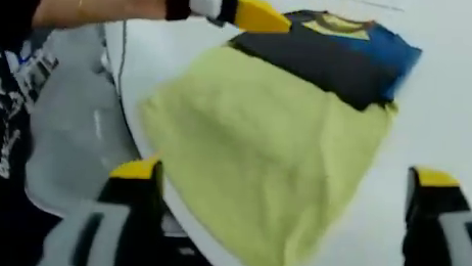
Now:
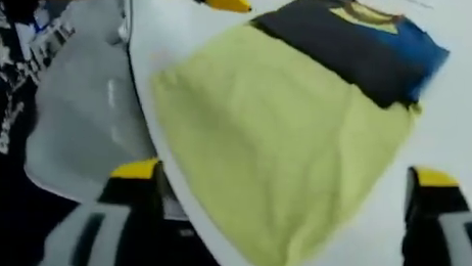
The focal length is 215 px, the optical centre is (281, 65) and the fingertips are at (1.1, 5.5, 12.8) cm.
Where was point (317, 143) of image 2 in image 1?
[300, 151]
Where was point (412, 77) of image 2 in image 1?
[385, 78]
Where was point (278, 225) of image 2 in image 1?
[271, 228]
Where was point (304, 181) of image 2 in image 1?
[292, 187]
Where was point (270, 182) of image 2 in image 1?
[261, 190]
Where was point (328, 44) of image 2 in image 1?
[302, 57]
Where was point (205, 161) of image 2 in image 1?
[197, 177]
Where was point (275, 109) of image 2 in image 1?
[258, 123]
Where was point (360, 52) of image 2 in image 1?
[334, 61]
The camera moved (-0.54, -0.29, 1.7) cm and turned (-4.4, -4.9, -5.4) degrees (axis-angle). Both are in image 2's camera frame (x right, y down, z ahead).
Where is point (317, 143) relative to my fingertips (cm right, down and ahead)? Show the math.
Match in image 1: (300, 151)
Lens distortion: small
Without the rotation = (300, 151) rotated by (4.4, 4.9, 5.4) degrees = (311, 135)
Parallax in y = 135 - 143 = -8 px, too small to triangulate
Depth: about 21.7 cm
Right of the camera: about 3.8 cm
Down from the camera: about 8.4 cm
From the fingertips = (right, down, depth) - fingertips = (3.8, 8.4, 21.7) - (1.1, 5.5, 12.8) = (2.7, 2.9, 8.9) cm
Would the fingertips close on that exact spot? no
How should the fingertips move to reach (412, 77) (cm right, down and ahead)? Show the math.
Match in image 1: (385, 78)
Lens distortion: too large to triangulate
Depth: about 25.1 cm
Right of the camera: about 17.6 cm
Down from the camera: about 1.6 cm
From the fingertips = (right, down, depth) - fingertips = (17.6, 1.6, 25.1) - (1.1, 5.5, 12.8) = (16.5, -3.9, 12.3) cm
Would the fingertips close on that exact spot? no
